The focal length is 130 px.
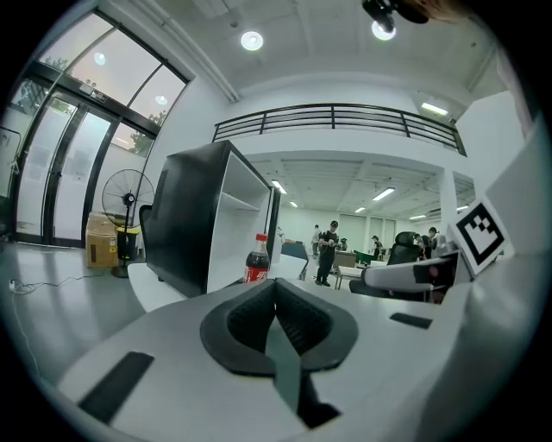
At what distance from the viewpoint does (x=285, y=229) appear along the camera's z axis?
6085mm

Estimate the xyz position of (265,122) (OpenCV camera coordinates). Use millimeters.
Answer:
(-250, -2315, 2719)

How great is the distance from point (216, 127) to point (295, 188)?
3.29 meters

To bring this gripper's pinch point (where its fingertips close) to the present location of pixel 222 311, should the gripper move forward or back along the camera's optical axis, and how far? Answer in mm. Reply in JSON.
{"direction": "back", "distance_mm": 51}

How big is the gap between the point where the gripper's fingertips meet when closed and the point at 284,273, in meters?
0.72

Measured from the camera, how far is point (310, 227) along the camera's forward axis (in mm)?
5764

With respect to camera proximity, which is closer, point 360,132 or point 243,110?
point 360,132

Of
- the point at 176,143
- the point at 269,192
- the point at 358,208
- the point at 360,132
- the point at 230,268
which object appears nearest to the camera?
the point at 230,268

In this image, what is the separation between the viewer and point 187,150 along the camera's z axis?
0.39 metres

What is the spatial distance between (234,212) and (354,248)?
6.08 metres

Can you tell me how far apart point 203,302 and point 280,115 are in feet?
11.45

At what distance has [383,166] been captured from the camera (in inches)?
90.77

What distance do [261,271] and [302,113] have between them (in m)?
3.29

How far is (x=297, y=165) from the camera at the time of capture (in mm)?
3199

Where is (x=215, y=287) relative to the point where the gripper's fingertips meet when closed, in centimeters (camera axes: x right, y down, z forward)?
(-19.8, 16.7, 25.1)

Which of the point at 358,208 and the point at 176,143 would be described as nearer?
the point at 176,143

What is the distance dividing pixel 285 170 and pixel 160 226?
353.6 cm

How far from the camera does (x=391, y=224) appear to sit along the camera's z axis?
5050 millimetres

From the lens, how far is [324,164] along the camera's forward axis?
2.89m

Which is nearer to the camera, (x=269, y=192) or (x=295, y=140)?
(x=269, y=192)

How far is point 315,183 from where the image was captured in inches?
156.06

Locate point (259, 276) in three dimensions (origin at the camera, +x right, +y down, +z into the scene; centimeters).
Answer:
(-4.2, 14.9, 31.4)

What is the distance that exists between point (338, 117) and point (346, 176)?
151.1 cm

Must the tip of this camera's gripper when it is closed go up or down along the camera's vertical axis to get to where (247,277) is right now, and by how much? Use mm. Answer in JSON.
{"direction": "down", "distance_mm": 98}

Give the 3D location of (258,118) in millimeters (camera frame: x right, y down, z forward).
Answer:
(-431, -2487, 2777)

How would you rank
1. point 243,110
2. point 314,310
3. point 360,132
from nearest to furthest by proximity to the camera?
1. point 314,310
2. point 360,132
3. point 243,110

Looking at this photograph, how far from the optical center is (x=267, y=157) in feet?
8.78
